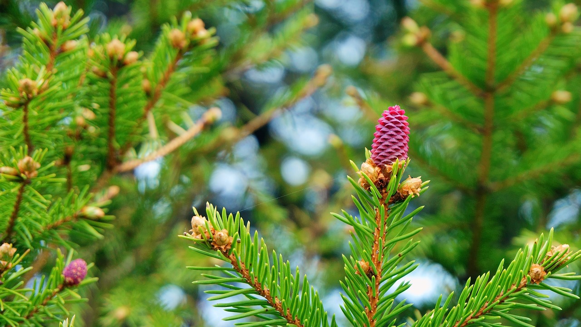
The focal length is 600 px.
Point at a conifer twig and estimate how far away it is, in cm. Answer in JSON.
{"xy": [153, 99], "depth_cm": 41.8}
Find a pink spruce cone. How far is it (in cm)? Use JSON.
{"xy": [391, 137], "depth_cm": 28.6}
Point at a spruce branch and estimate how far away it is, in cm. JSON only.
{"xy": [174, 142], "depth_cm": 45.3}
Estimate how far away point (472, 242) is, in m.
0.539
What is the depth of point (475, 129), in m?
0.541
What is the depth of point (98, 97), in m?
0.395
